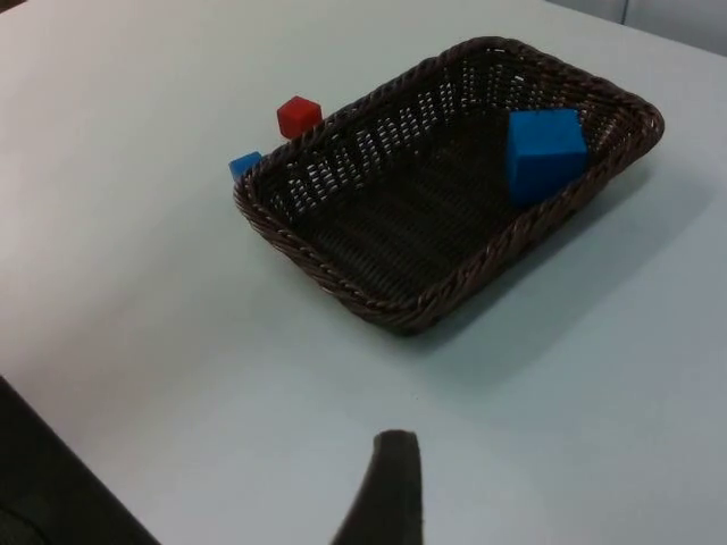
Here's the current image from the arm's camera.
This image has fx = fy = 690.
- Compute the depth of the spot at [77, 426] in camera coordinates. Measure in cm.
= 45.7
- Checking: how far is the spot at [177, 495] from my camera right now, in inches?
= 16.5
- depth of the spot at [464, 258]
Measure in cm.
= 51.7
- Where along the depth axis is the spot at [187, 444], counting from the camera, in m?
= 0.442
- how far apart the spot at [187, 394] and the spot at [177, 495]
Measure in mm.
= 72
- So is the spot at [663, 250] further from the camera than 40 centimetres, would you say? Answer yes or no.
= yes
